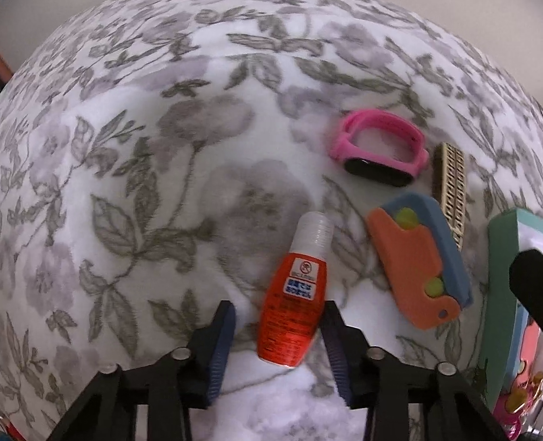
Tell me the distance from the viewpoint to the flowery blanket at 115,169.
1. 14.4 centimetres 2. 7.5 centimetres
1
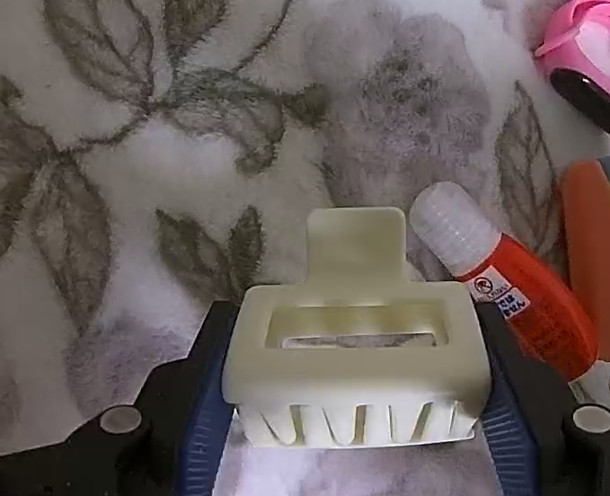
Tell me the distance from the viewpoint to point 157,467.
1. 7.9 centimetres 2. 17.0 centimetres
1
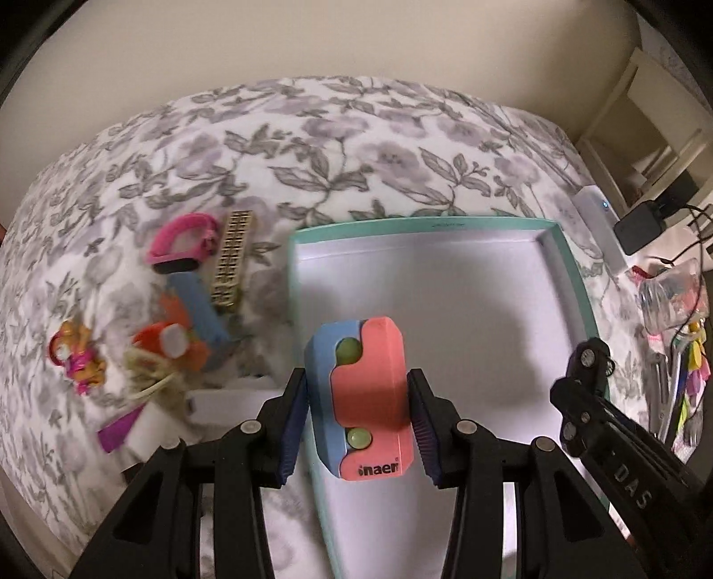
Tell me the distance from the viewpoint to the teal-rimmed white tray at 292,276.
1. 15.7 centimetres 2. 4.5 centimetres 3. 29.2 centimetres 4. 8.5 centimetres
1
